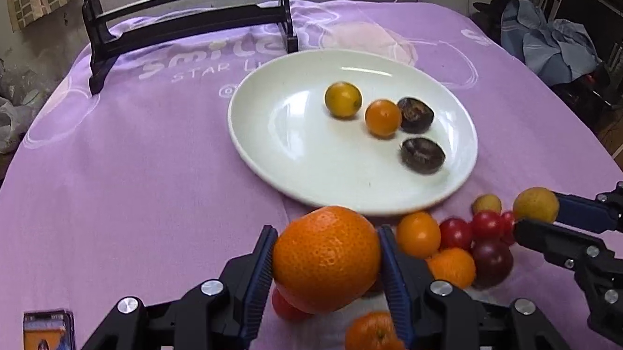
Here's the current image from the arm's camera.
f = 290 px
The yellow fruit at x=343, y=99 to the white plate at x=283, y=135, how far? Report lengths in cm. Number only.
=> 7.1
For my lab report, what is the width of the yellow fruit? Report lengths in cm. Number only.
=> 3.9
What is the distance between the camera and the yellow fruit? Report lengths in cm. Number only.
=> 28.9
